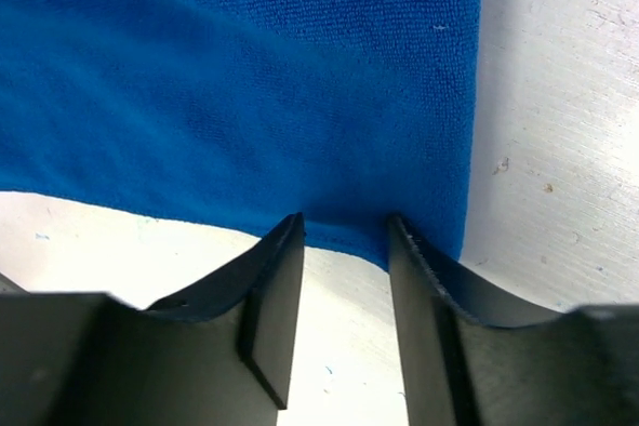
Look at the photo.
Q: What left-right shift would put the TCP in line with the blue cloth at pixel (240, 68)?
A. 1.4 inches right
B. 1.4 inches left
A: B
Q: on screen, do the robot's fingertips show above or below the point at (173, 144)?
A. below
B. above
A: A
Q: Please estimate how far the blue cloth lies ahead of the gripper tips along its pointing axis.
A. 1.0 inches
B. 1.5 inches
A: B
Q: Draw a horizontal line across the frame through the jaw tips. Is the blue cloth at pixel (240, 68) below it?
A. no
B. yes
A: A
